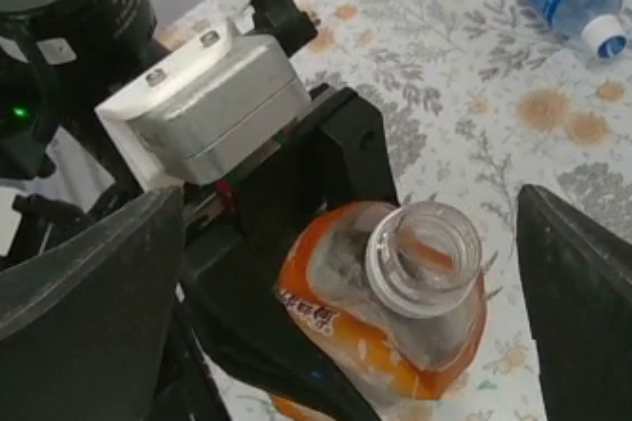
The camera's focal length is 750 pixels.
Input: Does the extended centerline of the gripper come within 4 centimeters of the orange-liquid bottle located at [382, 281]?
A: Yes
B: No
Output: B: No
Input: How much more forward travel do the fingers need to be level with the orange-liquid bottle located at [382, 281]?
Output: 1.2 centimeters
